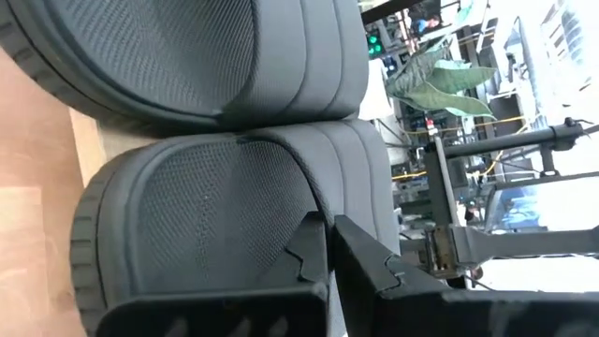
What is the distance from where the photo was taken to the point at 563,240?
497 millimetres

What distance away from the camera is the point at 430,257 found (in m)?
0.58

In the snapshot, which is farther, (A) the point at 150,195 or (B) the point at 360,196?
(B) the point at 360,196

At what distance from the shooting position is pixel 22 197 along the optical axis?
0.348ft

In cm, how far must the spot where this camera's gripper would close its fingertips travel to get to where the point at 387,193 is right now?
5.9

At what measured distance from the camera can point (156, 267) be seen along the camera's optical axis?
3.10 inches

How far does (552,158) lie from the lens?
101.1cm

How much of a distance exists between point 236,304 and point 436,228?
61.3cm

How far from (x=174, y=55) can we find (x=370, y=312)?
8.8cm

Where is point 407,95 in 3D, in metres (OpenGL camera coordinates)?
(0.177, 0.129, -0.507)

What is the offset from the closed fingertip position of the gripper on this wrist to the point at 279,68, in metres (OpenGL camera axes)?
(-0.018, 0.057, -0.002)

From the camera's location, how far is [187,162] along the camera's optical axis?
0.09 meters

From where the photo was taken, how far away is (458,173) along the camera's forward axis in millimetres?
1017

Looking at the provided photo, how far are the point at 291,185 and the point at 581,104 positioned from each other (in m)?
4.42

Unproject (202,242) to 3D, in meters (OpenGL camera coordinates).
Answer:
(-0.030, -0.022, -0.092)

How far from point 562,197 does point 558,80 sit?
3629 millimetres

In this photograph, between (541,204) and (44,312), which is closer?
(44,312)

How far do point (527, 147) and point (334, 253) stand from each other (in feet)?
3.93

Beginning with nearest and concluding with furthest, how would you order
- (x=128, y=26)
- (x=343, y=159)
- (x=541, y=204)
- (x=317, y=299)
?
1. (x=317, y=299)
2. (x=128, y=26)
3. (x=343, y=159)
4. (x=541, y=204)

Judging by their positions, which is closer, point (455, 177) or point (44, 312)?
point (44, 312)

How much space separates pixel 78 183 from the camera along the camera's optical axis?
123mm

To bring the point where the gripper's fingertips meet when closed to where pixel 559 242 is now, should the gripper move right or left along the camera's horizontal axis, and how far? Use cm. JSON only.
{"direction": "right", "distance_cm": 41.8}

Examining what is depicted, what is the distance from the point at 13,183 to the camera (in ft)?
0.34

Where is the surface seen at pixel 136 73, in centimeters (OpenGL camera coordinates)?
(-4.5, 2.7, -8.1)

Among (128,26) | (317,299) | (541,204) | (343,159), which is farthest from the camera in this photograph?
(541,204)

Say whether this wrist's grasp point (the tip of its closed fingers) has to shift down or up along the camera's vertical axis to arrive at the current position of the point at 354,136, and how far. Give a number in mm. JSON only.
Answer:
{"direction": "up", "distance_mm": 35}
